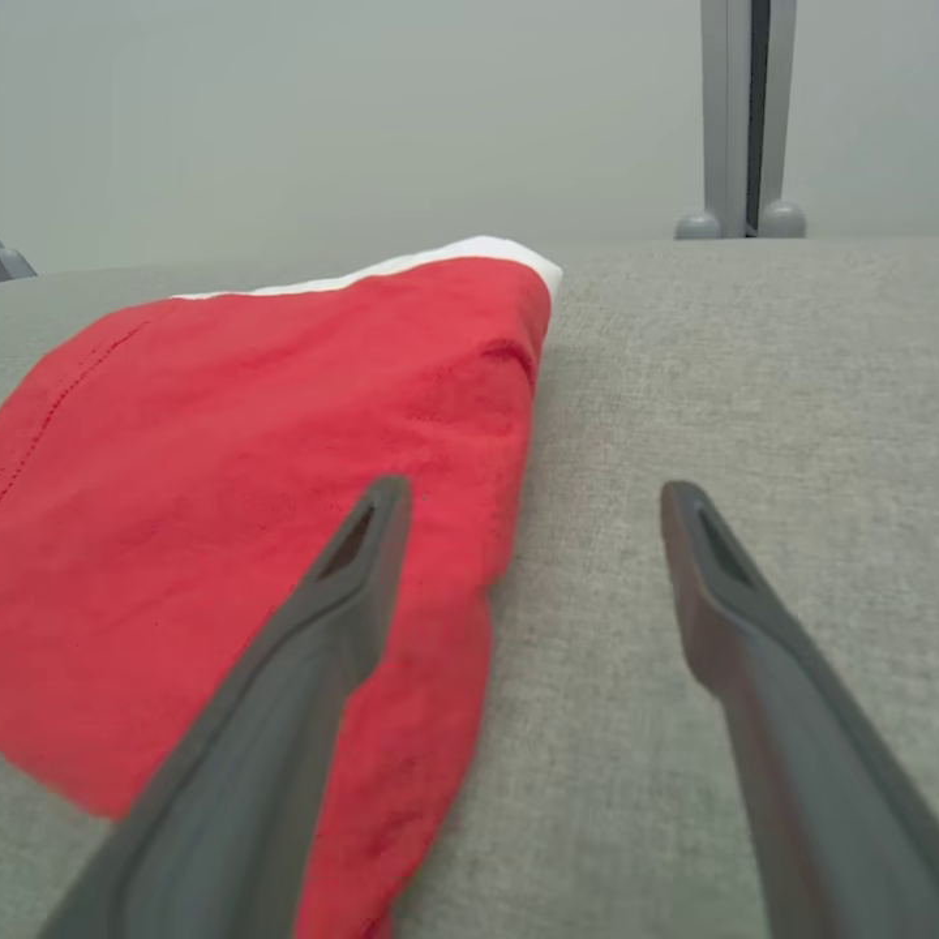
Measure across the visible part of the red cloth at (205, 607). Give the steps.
Actual span: about 16.0 cm
Edge pixels: (87, 809), (411, 257)
Span in the image = sqrt((411 - 87)^2 + (809 - 257)^2) = 640 px
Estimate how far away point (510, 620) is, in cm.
15.0
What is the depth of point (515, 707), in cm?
13.5
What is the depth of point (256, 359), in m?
0.18
